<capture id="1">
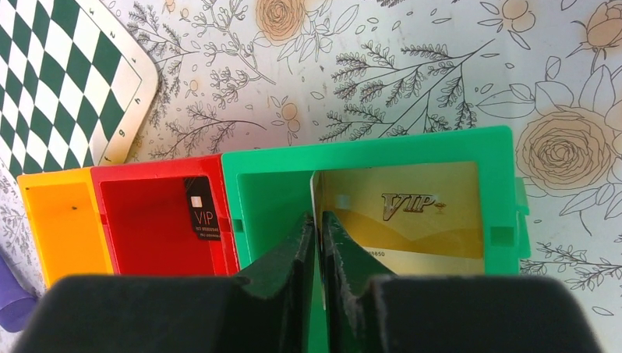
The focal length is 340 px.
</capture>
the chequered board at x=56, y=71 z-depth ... 14.6 in
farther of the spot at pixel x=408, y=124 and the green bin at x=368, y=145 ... The spot at pixel x=408, y=124
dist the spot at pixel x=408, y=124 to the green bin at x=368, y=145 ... 3.1 in
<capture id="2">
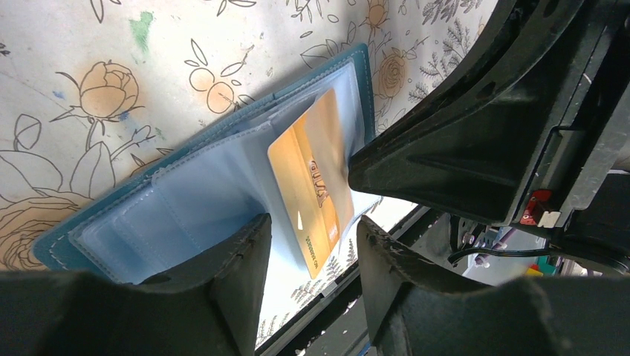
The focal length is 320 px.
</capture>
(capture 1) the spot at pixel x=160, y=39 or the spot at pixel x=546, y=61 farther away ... The spot at pixel x=160, y=39
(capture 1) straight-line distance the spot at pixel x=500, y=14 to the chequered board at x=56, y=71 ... 16.7 in
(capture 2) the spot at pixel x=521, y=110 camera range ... 5.2 in
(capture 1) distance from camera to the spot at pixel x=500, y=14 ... 6.3 in
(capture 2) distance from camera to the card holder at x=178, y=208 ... 4.8 in
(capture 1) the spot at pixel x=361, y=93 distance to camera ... 8.0 in
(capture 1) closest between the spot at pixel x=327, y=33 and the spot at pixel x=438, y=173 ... The spot at pixel x=438, y=173
